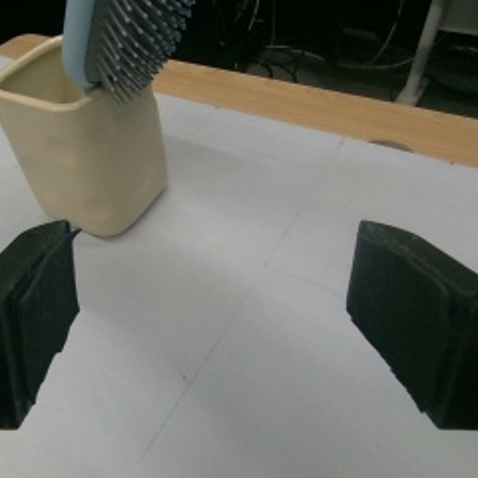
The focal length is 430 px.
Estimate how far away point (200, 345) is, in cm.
24.3
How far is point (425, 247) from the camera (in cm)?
8.6
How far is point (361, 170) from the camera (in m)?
0.324
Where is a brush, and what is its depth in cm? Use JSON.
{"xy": [122, 34], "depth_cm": 19.4}
